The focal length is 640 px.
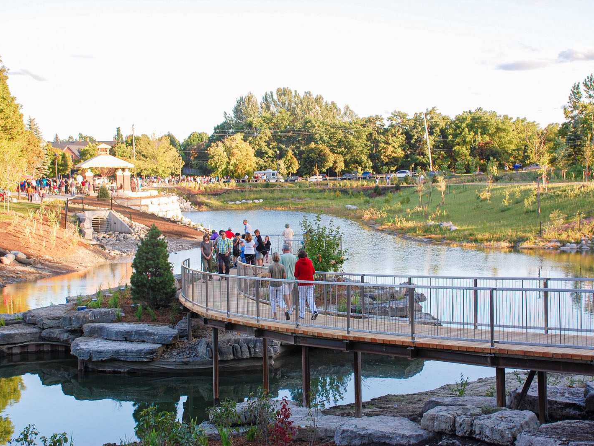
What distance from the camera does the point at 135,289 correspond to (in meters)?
21.0

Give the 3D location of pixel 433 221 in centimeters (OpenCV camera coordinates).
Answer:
(1067, -11, 4958)

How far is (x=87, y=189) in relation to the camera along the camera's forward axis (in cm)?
5838

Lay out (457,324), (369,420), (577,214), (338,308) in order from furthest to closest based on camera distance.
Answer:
(577,214) > (338,308) > (457,324) > (369,420)

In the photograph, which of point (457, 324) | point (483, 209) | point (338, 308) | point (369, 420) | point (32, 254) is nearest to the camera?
point (369, 420)

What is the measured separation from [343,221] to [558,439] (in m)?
48.8

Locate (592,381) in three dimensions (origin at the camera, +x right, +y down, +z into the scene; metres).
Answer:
(5.79, 3.09, 12.36)

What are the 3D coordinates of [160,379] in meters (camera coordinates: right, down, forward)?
(-3.84, 4.41, 18.00)

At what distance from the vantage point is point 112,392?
17239 mm

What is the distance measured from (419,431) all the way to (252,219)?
165ft

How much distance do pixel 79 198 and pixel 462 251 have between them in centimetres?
3058

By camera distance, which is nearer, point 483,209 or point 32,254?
point 32,254

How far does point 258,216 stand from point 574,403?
173ft

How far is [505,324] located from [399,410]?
288 cm

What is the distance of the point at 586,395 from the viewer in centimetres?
1148

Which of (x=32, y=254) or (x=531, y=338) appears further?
(x=32, y=254)

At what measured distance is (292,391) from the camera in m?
16.7

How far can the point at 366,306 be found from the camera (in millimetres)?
16395

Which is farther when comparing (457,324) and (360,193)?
(360,193)

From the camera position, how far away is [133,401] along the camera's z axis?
16571 millimetres

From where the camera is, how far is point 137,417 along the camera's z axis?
15478 mm

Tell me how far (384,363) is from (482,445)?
31.0 ft

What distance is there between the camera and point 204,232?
49341 mm
